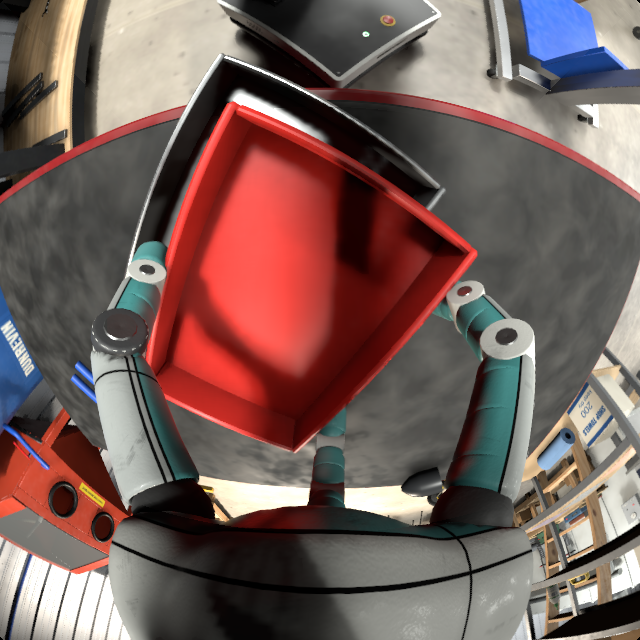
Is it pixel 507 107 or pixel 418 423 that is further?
pixel 507 107

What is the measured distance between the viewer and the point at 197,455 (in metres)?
0.342

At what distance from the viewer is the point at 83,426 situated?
1.144ft

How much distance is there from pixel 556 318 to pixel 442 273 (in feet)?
0.717

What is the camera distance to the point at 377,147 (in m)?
0.132

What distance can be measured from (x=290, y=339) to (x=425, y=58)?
1239mm

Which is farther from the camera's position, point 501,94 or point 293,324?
point 501,94

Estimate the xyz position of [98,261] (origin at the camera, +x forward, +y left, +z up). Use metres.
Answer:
(0.187, 0.203, 0.054)

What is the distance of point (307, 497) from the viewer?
7.993ft

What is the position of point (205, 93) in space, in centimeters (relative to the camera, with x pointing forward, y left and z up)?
(10.6, 6.5, 12.8)

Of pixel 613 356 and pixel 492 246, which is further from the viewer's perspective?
pixel 613 356

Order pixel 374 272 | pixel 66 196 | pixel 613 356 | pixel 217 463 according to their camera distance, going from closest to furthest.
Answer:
pixel 374 272 < pixel 66 196 < pixel 217 463 < pixel 613 356

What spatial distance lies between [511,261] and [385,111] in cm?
15.1

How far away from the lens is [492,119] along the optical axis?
0.128 meters

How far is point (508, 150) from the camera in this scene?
0.136 metres

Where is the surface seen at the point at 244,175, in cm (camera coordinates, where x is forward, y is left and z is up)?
(10.4, 3.3, 6.3)

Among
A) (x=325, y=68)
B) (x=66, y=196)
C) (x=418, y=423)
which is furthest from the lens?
(x=325, y=68)

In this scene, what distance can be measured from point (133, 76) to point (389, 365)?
1.506 metres

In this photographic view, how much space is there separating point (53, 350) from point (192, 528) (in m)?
0.417

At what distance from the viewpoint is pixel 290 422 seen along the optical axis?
0.597ft

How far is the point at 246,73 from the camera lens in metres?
0.106

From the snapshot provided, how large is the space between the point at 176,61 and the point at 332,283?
1.334m

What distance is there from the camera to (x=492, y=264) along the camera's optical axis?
18.4 cm
